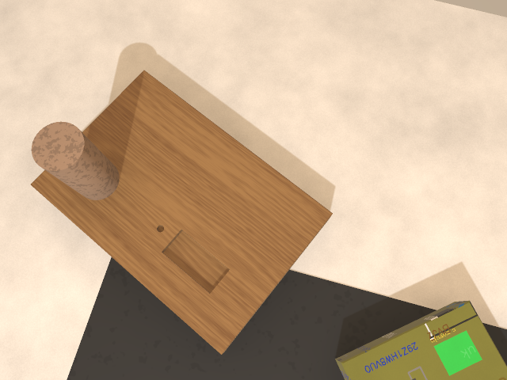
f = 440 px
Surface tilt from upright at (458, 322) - 90°
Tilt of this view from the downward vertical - 16°
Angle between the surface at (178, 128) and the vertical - 90°
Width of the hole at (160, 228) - 5 mm
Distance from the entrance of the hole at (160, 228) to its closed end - 4 mm
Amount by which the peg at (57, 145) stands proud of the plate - 62 mm
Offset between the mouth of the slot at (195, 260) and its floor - 5 mm
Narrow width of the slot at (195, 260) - 20 mm
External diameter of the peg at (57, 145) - 29 mm
